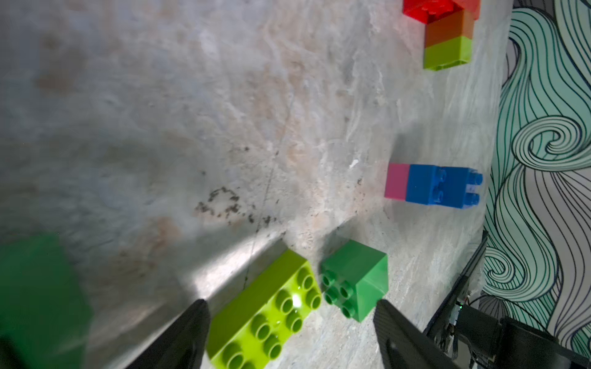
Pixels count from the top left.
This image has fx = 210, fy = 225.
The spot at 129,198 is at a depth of 3.2 inches.
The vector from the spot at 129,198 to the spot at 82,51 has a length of 1.9 inches.
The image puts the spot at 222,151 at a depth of 4.0 inches.
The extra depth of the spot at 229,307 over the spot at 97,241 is 1.4 inches.
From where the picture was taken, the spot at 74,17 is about 2.6 inches away.
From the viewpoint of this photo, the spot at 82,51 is 2.7 inches away.
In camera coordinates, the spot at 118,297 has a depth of 3.3 inches.
